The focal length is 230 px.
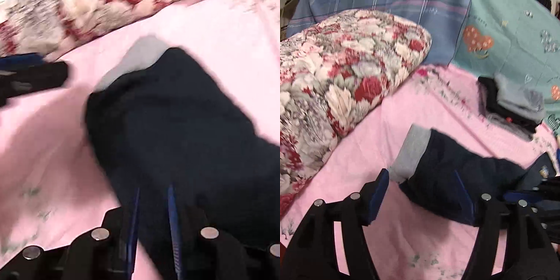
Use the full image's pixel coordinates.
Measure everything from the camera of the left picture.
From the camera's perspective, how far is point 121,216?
0.09 metres

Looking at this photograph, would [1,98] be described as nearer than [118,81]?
Yes

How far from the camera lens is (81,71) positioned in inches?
11.83

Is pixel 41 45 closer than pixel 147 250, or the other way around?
pixel 147 250

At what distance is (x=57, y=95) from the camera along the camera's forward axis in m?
0.28

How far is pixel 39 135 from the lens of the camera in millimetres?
251

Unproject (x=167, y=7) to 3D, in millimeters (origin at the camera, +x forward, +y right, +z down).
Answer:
(334, 43, -223)

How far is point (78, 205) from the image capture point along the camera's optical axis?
202mm

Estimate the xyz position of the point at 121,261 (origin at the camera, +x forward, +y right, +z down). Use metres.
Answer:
(0.070, -0.007, 0.042)

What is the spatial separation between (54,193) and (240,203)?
0.557ft

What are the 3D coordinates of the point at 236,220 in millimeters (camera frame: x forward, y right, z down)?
(156, 74, 63)

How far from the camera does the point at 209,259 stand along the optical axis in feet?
0.23

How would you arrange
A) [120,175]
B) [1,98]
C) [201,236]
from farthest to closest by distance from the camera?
[120,175] > [1,98] > [201,236]

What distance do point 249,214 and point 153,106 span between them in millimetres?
126

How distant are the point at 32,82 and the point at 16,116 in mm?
162

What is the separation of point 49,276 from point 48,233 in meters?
0.14

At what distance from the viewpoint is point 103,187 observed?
210 mm

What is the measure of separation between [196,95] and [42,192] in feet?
0.58

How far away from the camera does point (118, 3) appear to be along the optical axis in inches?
11.64

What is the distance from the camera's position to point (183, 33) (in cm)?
31.0

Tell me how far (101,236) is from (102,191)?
0.431ft

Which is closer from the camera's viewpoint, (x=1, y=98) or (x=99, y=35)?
(x=1, y=98)

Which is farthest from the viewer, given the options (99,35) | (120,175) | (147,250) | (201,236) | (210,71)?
(99,35)
